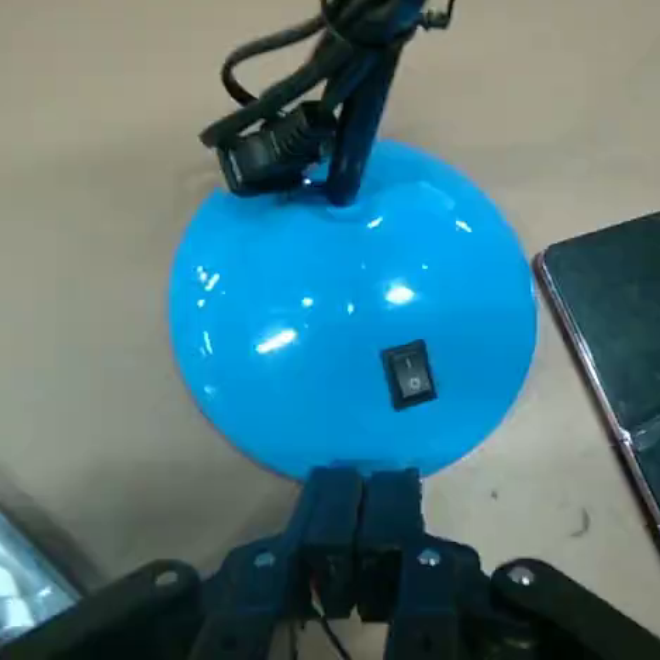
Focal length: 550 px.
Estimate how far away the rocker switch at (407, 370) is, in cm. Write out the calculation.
Actual size ≈ 2.1 cm
Edges: (402, 345), (415, 404)
Size in pixels = √((415 - 402)² + (404 - 345)²) = 60 px
Depth = focal length · actual size / size in pixels = 550 · 2.1 / 60 = 19.2 cm
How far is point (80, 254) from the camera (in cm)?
20.0
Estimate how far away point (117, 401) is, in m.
0.19
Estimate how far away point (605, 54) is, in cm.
27.4
